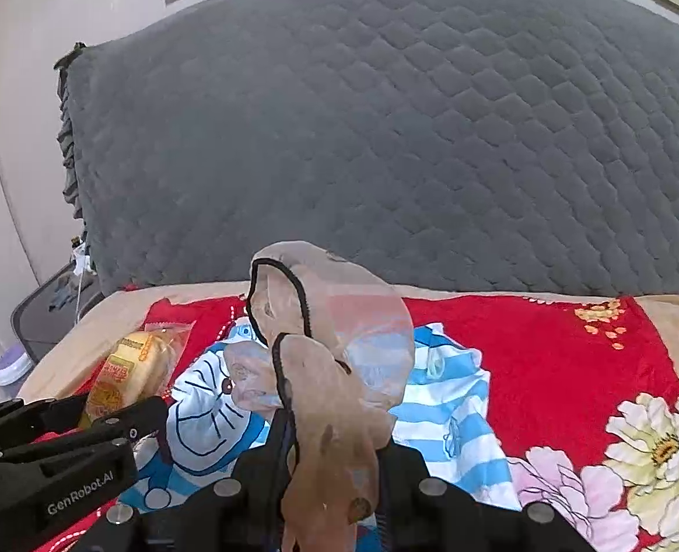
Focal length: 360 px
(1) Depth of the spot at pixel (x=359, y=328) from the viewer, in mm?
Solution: Its depth is about 118 mm.
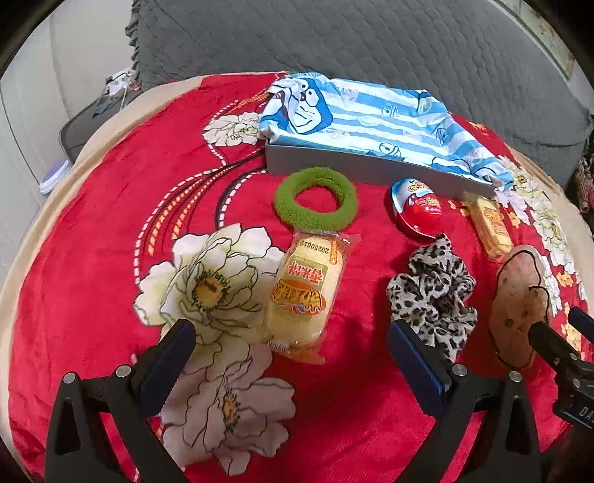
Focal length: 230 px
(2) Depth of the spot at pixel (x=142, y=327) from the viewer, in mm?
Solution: Its depth is about 131 mm.
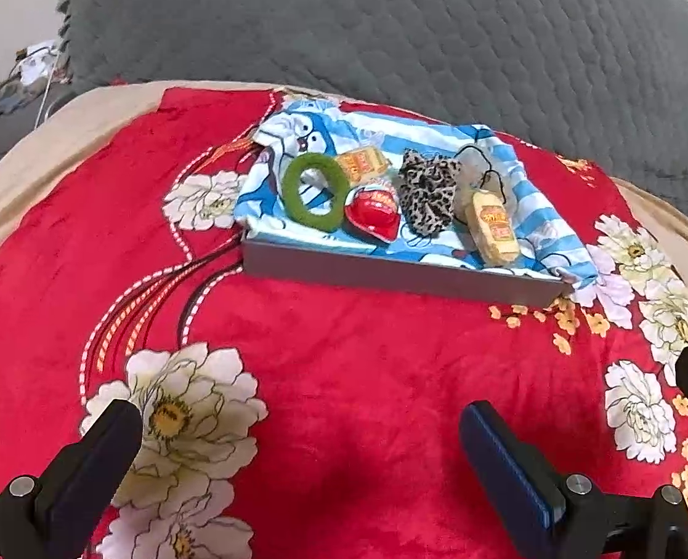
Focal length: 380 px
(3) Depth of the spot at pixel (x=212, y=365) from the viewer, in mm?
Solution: Its depth is about 245 mm.
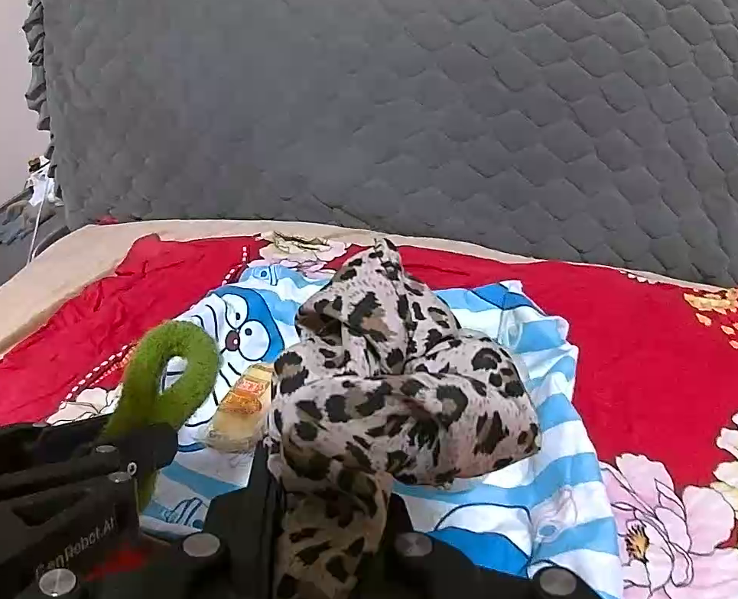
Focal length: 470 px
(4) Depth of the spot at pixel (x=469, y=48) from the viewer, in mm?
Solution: Its depth is about 500 mm.
